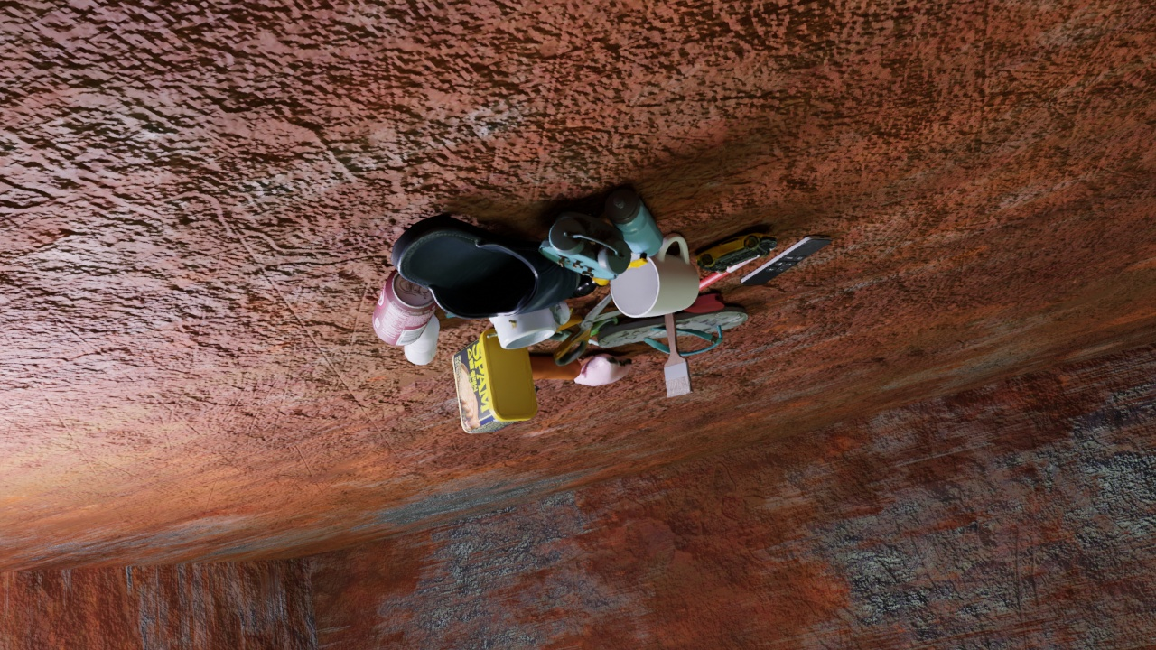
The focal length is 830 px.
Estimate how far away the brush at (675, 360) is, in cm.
121.9
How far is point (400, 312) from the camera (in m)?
0.926
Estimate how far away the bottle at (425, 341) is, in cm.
109.3
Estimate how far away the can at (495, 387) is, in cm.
122.1
